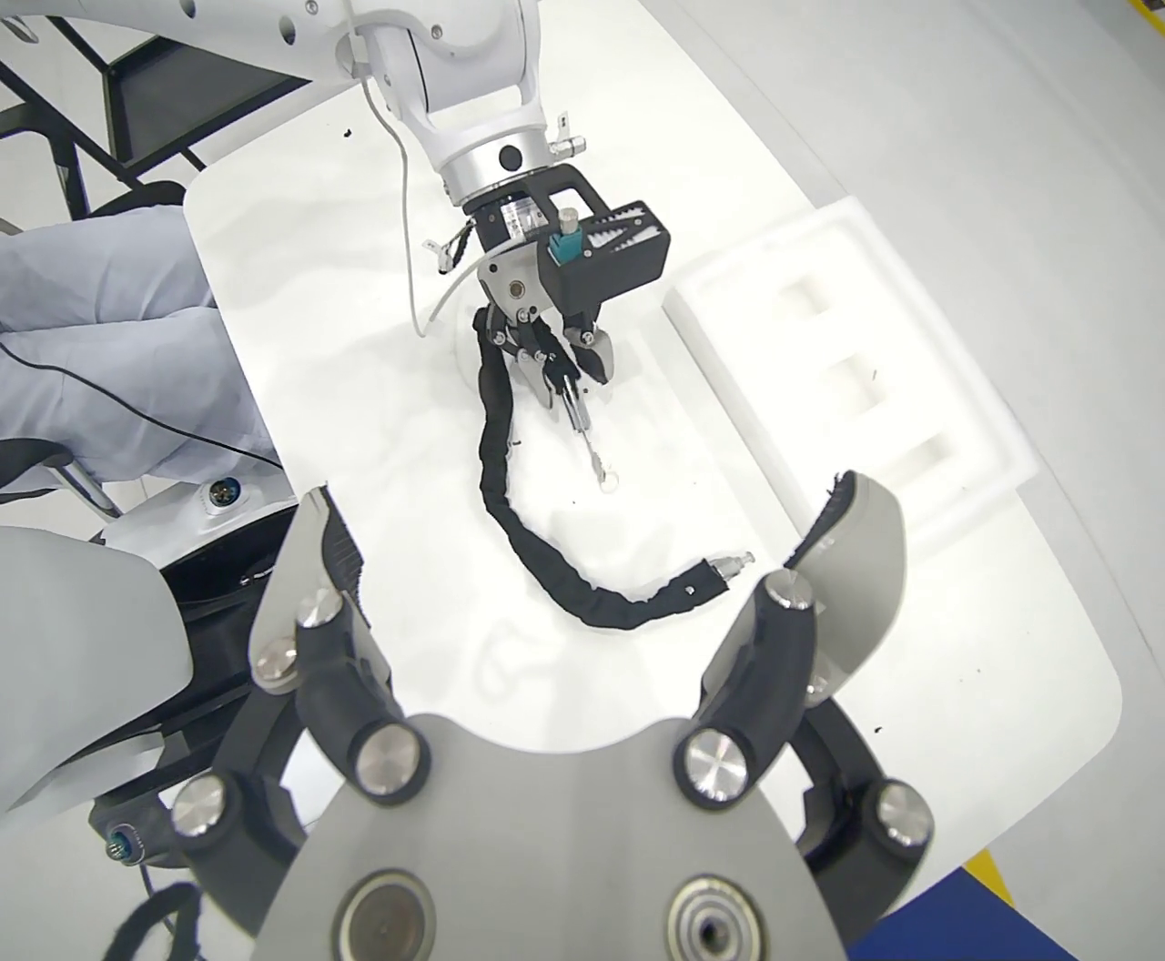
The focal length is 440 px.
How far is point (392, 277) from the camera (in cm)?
44.4
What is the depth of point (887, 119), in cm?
116.5
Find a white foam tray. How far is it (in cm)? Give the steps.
Position in the image: (815, 335)
Edge pixels: (758, 237), (947, 542)
Size in pixels = sqrt((947 - 758)**2 + (542 - 237)**2) = 359 px
Actual size ~ 31.7 cm
Distance = focal length * actual size / size in pixels = 440 * 31.7 / 359 = 38.9 cm
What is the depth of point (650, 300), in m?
0.43
